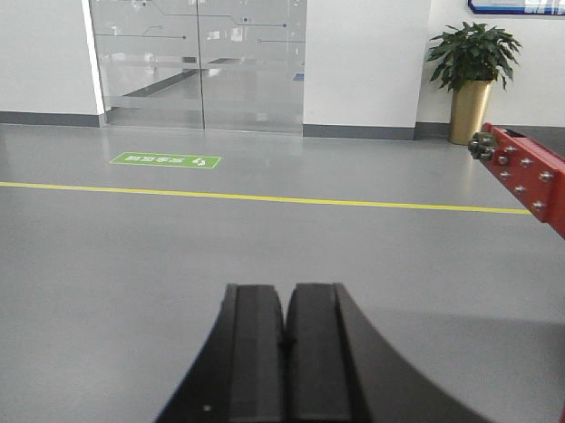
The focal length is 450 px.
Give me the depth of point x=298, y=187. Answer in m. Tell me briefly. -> The range from the camera to point x=298, y=187 is 2.669 metres.
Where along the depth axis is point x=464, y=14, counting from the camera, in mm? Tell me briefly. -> From the viewpoint of this photo, point x=464, y=14 is 3457 millimetres away.
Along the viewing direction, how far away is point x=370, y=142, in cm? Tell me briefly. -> The camera is separated from point x=370, y=142 by 358.2 centimetres.
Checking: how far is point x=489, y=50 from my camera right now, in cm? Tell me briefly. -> The range from the camera to point x=489, y=50 is 317.3 centimetres.
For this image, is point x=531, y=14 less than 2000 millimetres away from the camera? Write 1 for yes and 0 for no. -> 0
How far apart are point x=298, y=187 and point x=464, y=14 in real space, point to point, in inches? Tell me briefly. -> Measured in 3D, the distance from point x=298, y=187 to point x=464, y=14 is 81.5 inches.
